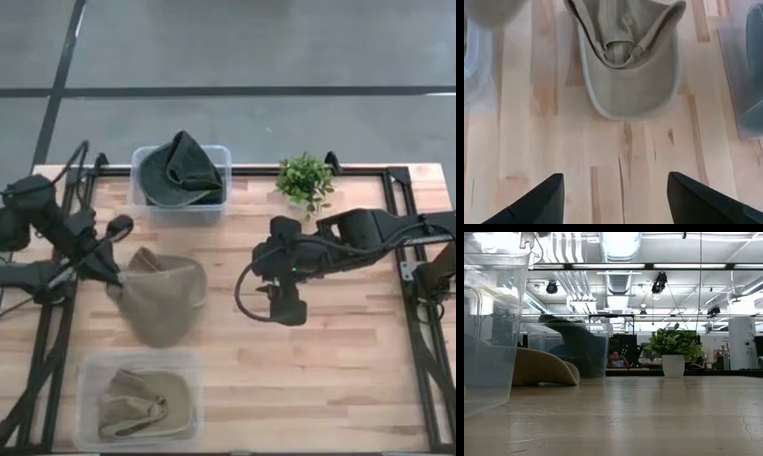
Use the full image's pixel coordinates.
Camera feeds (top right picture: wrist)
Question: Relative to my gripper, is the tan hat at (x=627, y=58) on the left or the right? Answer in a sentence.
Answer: Measured against the claw, the tan hat at (x=627, y=58) lies right.

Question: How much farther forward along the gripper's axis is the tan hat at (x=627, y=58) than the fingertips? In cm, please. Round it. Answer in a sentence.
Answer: The forward distance from the fingertips along the approach axis to the tan hat at (x=627, y=58) is 34 cm.

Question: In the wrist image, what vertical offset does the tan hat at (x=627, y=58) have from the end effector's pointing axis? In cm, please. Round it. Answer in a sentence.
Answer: The gripper-frame vertical offset from the gripper line to the tan hat at (x=627, y=58) comes out to 3 cm up.

